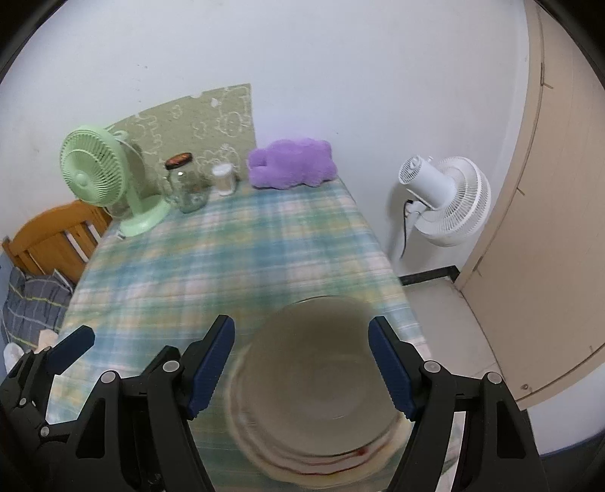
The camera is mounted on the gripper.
the surface at (388, 130) distance from lens (millimetres): 581
the surface at (199, 251) distance from viewpoint (millimetres): 430
depth reading for the white fan at pixel (446, 201) (millimetres): 537
the surface at (144, 335) depth estimate (millimetres): 301
measured depth of the surface at (277, 325) (millimetres): 180
